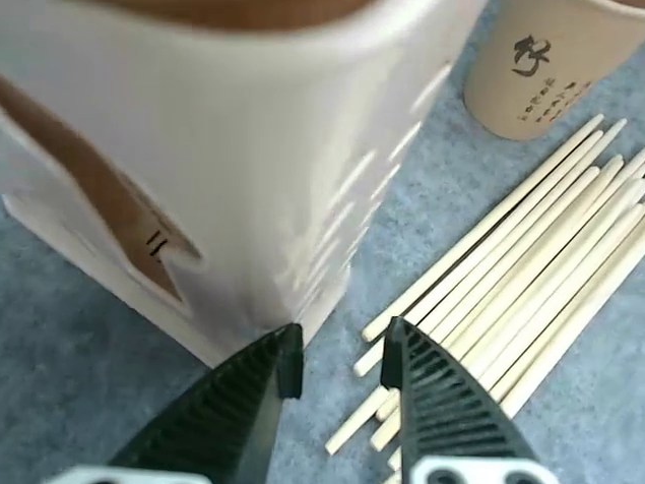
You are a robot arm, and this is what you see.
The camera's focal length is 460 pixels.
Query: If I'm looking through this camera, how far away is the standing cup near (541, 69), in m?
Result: 0.207 meters
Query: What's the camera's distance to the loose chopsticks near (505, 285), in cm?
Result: 21.3 centimeters
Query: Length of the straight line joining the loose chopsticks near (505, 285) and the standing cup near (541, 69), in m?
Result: 0.100 meters
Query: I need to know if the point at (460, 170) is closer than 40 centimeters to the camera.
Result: Yes
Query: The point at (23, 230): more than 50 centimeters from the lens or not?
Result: No
